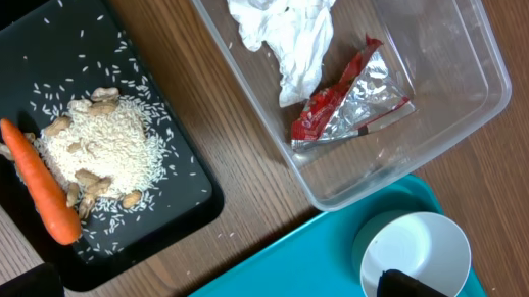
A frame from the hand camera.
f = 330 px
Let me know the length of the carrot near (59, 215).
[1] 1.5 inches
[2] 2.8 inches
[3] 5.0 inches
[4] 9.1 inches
3
